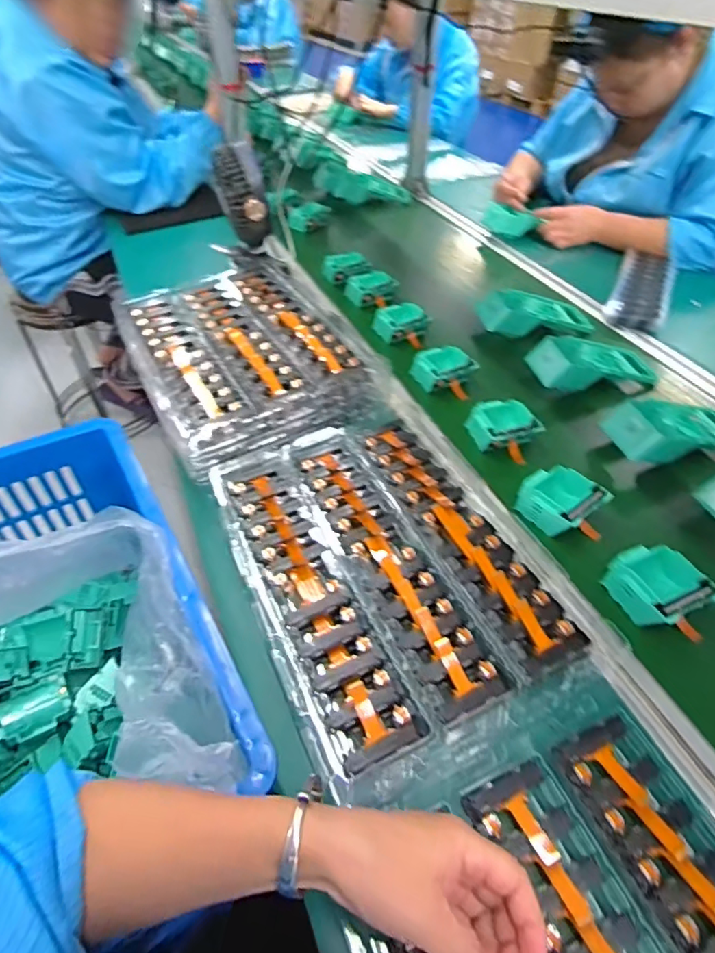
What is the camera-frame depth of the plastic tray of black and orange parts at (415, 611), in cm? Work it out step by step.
Edge pixels: (307, 433), (482, 784)
True span across the view ≈ 39.5 cm
Apparent span = √((482 − 307)² + (784 − 433)²) = 392 px
Focal length ≈ 520 px
Distance = focal length × true span ÷ apparent span = 520 × 39.5 ÷ 392 = 52.4 cm
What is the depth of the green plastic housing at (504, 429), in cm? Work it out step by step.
Edge pixels: (466, 430), (535, 416)
True span across the view ≈ 9.5 cm
Apparent span = √((535 − 466)² + (430 − 416)²) = 70 px
Distance = focal length × true span ÷ apparent span = 520 × 9.5 ÷ 70 = 70.6 cm
